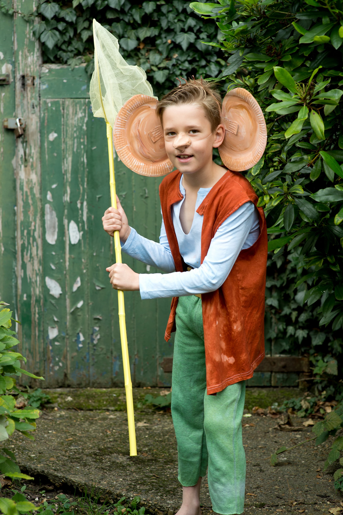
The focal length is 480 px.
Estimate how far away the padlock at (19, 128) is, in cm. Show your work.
Edge pixels: (21, 117), (19, 137)
Real size ≈ 13.7 cm
Size in pixels = sqrt((21 - 19)^2 + (137 - 117)^2) = 20 px
Depth = focal length * real size / size in pixels = 480 * 13.7 / 20 = 328.8 cm
